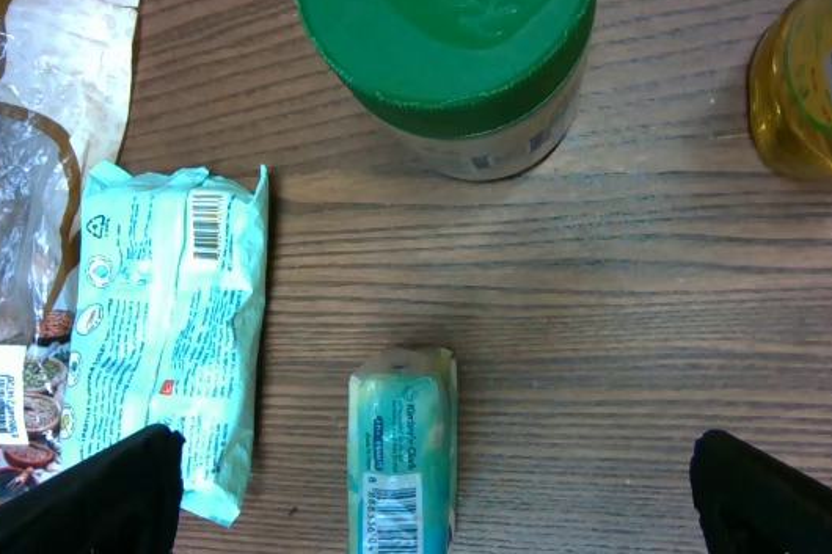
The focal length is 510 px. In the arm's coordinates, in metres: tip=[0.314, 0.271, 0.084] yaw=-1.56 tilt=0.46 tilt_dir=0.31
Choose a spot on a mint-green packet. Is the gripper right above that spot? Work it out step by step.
Mint-green packet: at (402, 386)
Going straight down, the gripper lands at: (487, 368)
Offset right in the picture ≈ -0.020 m
Offset up in the picture ≈ 0.003 m
Picture right, in the arm's axes = (cos(yaw), sin(yaw)) = (cos(-1.56), sin(-1.56)) = (0.011, -1.000)
Picture up, in the arm's axes = (-sin(yaw), cos(yaw)) = (1.000, 0.011)
Move = offset right * picture right + offset up * picture up = -0.020 * (0.011, -1.000) + 0.003 * (1.000, 0.011) = (0.003, 0.020) m
Goal = tip + move = (0.314, 0.271) + (0.003, 0.020) = (0.317, 0.291) m
Length of the move = sqrt(0.003^2 + 0.020^2) = 0.02022 m
Lined up (within 0.02 m)? 0.02022 >= 0.02, so no
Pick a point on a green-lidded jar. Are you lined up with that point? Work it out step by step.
Green-lidded jar: at (459, 60)
Going straight down, the gripper lands at: (487, 368)
Offset right in the picture ≈ 0.000 m
Offset up in the picture ≈ 0.078 m
Picture right, in the arm's axes = (cos(yaw), sin(yaw)) = (cos(-1.56), sin(-1.56)) = (0.011, -1.000)
Picture up, in the arm's axes = (-sin(yaw), cos(yaw)) = (1.000, 0.011)
Move = offset right * picture right + offset up * picture up = 0.000 * (0.011, -1.000) + 0.078 * (1.000, 0.011) = (0.078, 0.001) m
Goal = tip + move = (0.314, 0.271) + (0.078, 0.001) = (0.392, 0.272) m
Length of the move = sqrt(0.078^2 + 0.001^2) = 0.078 m
Lined up (within 0.02 m)? 0.078 >= 0.02, so no
